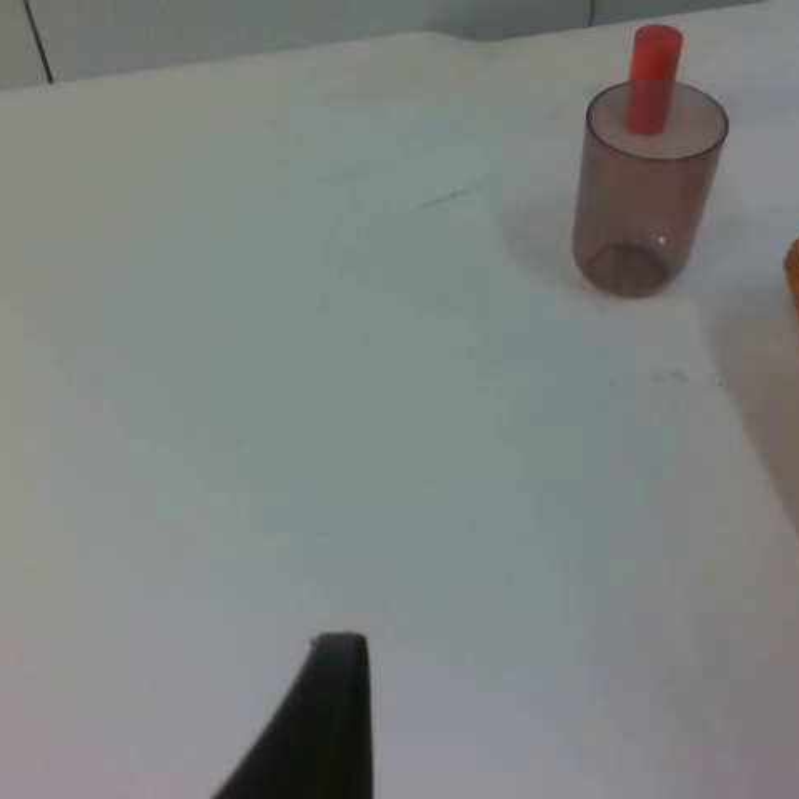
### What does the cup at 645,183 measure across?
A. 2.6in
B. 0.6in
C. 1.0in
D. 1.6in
A.

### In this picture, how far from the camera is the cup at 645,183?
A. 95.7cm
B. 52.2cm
B.

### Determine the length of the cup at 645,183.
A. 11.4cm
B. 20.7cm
A.

